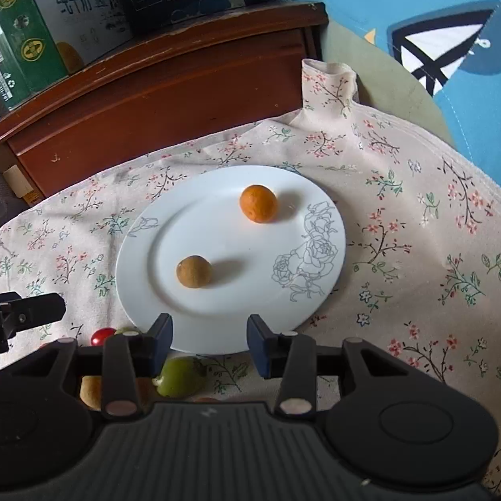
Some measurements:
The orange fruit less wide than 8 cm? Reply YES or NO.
YES
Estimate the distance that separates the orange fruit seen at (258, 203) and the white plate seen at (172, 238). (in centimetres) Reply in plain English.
Close to 8.9 cm.
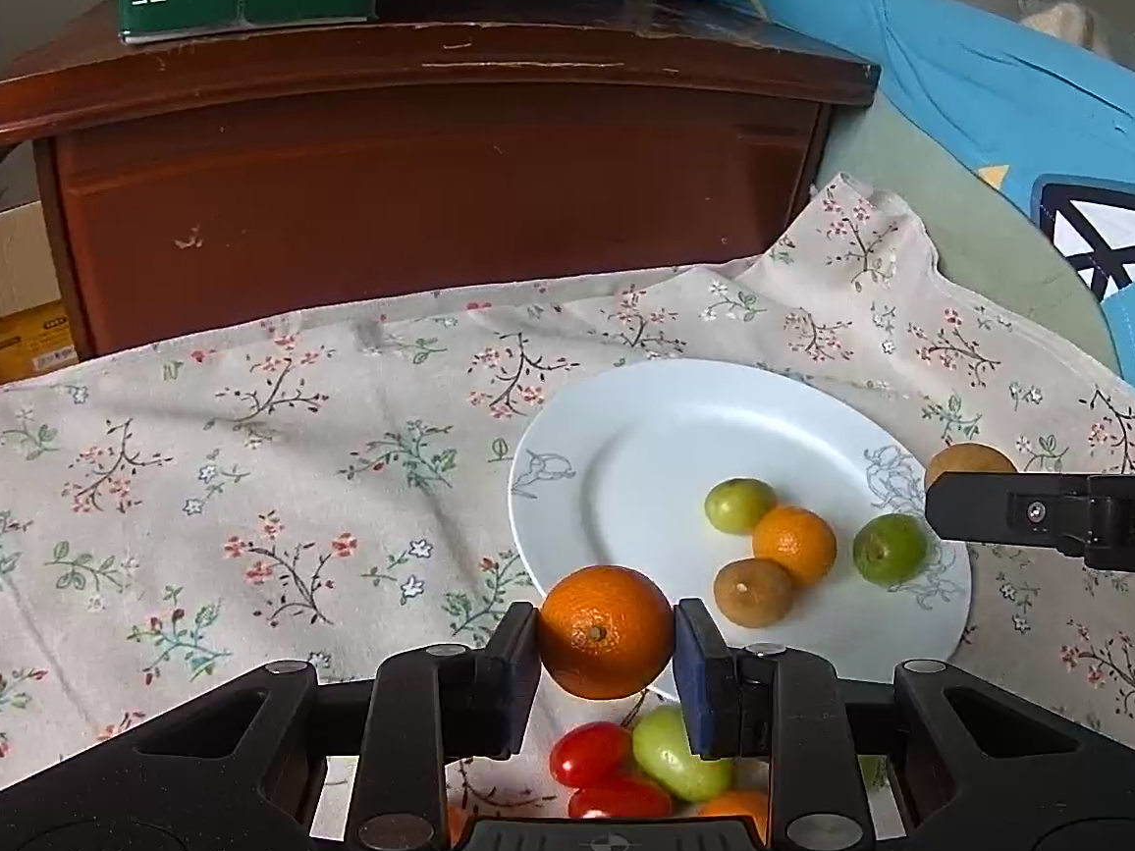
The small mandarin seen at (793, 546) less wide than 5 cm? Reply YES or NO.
YES
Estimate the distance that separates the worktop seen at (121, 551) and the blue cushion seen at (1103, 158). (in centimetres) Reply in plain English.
Close to 47.9 cm.
